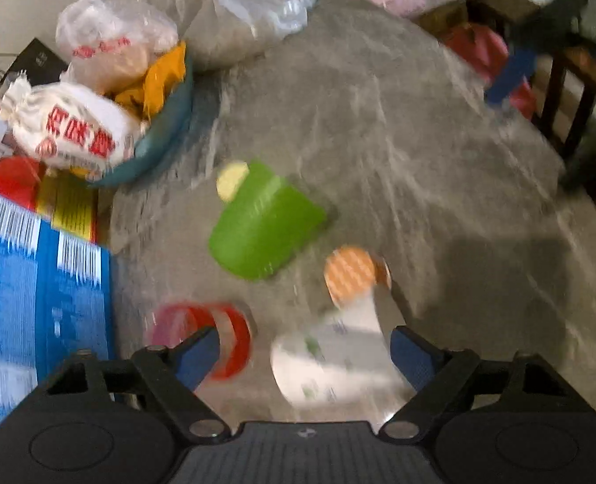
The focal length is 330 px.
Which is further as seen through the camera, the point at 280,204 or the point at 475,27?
the point at 475,27

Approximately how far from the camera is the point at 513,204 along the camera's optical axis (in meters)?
0.219

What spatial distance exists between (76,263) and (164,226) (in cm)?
12.9

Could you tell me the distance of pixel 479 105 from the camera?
0.258 metres

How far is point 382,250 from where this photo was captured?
0.255 m

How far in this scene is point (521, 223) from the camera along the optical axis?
0.212m

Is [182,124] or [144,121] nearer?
[144,121]

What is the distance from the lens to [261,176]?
0.799 ft

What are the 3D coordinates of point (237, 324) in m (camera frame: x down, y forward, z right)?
(0.068, 0.266, -0.050)

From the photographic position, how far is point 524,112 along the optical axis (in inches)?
21.28

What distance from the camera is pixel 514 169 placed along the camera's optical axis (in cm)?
22.7

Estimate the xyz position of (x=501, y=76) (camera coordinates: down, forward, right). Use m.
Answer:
(-0.120, 0.181, 0.144)

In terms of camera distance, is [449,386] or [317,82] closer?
[449,386]

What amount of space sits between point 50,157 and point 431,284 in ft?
1.383

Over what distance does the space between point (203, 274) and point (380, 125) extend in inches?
8.95

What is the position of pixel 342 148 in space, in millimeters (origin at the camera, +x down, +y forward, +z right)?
(-89, 304, 42)

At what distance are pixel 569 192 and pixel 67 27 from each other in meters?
0.496

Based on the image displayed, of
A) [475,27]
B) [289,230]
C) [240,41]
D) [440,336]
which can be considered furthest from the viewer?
[475,27]

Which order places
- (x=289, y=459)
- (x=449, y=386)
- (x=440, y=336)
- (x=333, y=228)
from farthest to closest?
(x=333, y=228)
(x=440, y=336)
(x=449, y=386)
(x=289, y=459)

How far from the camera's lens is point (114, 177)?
0.363 metres

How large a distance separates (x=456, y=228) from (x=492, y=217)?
32mm

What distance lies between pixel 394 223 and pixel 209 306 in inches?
6.57

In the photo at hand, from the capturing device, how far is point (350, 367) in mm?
176
